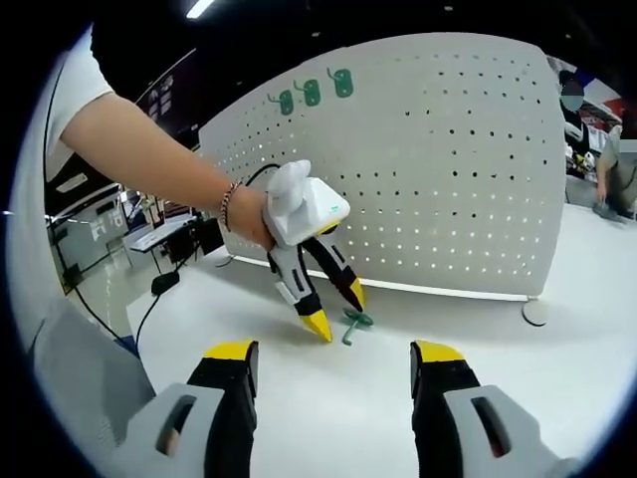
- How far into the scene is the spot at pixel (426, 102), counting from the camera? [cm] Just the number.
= 19.0
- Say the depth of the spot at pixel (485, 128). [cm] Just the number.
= 16.8
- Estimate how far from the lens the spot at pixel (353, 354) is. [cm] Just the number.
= 22.5
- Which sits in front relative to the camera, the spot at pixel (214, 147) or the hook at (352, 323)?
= hook at (352, 323)
